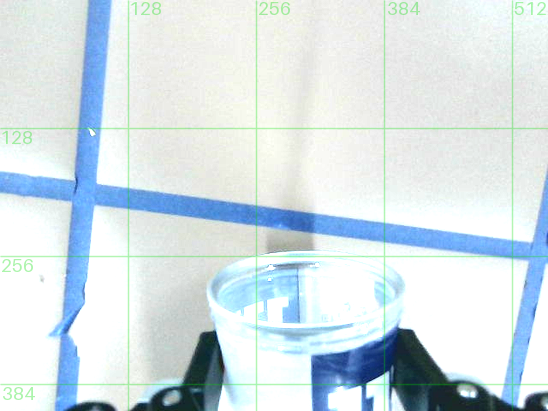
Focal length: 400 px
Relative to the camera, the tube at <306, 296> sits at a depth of 181 mm.
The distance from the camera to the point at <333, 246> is 199 mm.
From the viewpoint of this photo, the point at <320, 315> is 180 mm away.
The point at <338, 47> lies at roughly 190 mm from the camera.
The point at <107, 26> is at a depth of 179 mm.
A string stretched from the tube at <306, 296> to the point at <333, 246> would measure 31 mm.
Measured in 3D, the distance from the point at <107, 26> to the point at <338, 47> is 107 mm.
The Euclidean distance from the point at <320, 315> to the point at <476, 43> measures 154 mm.
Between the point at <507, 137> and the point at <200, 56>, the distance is 159 mm.
